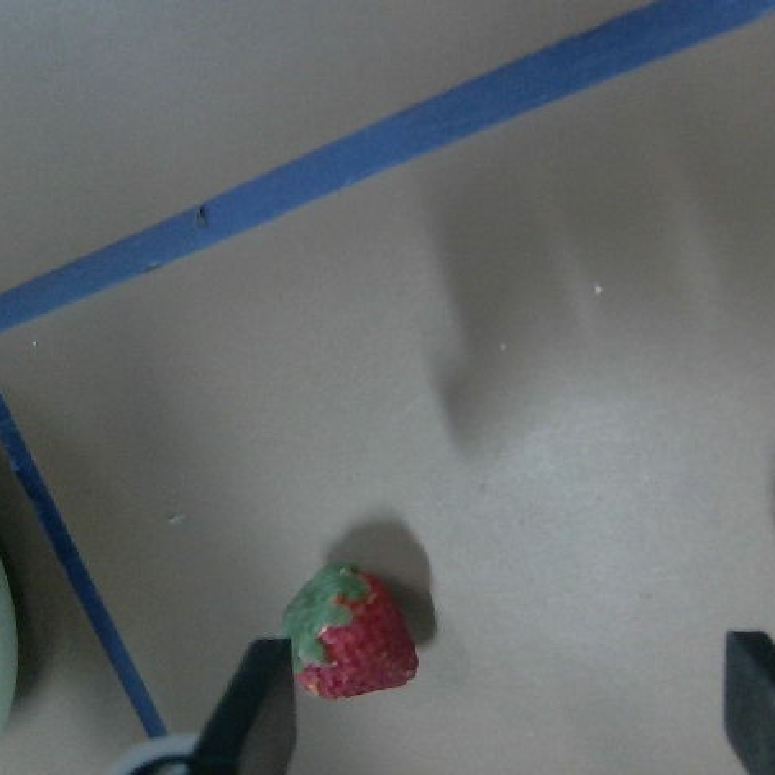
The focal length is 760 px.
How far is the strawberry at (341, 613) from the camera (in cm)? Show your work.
True span: about 3.4 cm
Edge pixels: (329, 565), (363, 692)
Span in the image = sqrt((363 - 329)^2 + (692 - 565)^2) = 131 px
Depth = focal length * true span / span in the image = 760 * 3.4 / 131 = 19.7 cm
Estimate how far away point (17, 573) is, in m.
0.254
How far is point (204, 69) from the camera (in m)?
0.175
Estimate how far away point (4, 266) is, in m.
0.214
